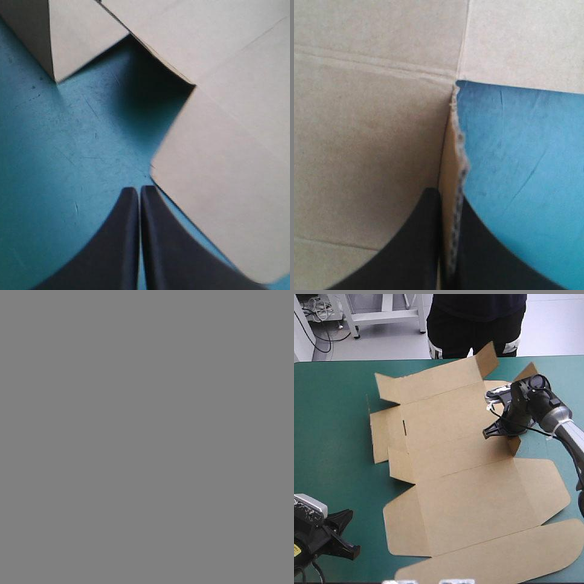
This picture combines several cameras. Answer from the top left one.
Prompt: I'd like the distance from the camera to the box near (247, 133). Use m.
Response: Around 0.288 meters

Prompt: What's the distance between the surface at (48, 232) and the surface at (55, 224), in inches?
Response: Around 0.3 inches

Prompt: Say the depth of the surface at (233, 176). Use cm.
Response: Around 26.7 centimeters

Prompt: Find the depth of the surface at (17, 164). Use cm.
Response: Around 26.0 centimeters

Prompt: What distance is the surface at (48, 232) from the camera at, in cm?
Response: Around 23.5 centimeters

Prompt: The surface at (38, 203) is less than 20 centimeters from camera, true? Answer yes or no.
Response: No

